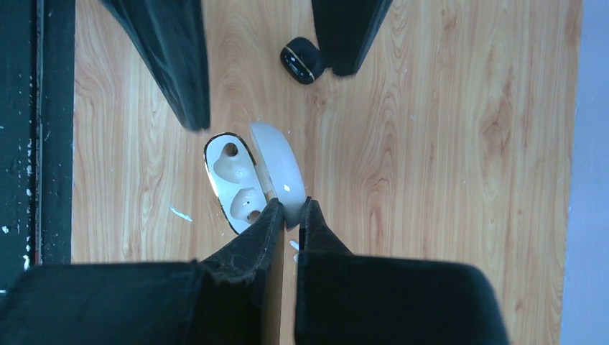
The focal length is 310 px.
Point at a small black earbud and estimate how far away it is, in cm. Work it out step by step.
Position in the image: (301, 55)
Edge pixels: (286, 44), (318, 76)
Size in pixels = sqrt((318 - 286)^2 + (76 - 44)^2) = 45 px
Actual size ≈ 5.1 cm
Distance = focal length * actual size / size in pixels = 310 * 5.1 / 45 = 35.1 cm
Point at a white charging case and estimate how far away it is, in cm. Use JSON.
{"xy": [248, 182], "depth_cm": 14.6}
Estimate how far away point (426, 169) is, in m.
0.433
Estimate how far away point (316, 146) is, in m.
0.394
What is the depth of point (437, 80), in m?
0.431
